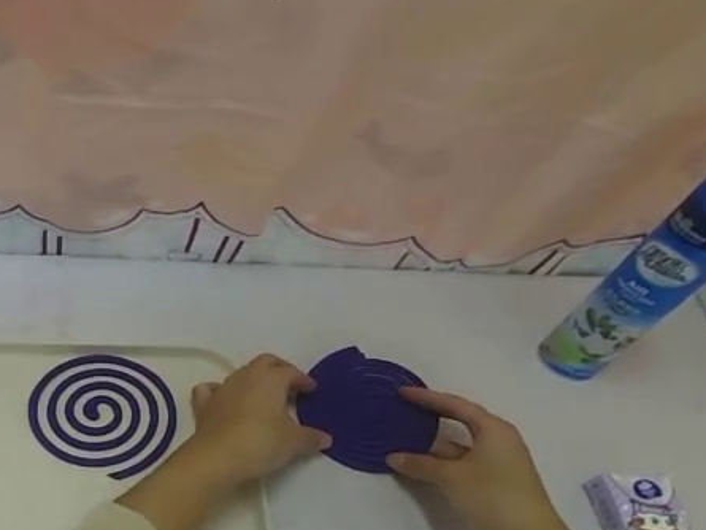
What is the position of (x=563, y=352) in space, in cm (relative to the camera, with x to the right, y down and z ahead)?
(17.0, 8.4, 72.4)

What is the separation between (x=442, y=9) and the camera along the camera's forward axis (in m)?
0.535

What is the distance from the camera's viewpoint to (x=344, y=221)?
70.5 cm

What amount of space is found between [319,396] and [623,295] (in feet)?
0.796

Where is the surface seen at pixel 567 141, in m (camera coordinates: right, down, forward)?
(0.156, -0.102, 0.676)

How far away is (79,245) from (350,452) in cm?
31.0

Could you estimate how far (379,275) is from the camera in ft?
2.591

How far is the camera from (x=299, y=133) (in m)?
0.603

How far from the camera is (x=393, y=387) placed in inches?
25.57

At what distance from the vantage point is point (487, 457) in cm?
56.6

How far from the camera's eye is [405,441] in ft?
2.049

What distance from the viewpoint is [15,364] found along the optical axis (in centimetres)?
56.8

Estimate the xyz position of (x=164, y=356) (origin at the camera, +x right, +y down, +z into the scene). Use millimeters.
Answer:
(-150, 82, 617)

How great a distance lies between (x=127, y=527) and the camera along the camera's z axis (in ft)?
1.300
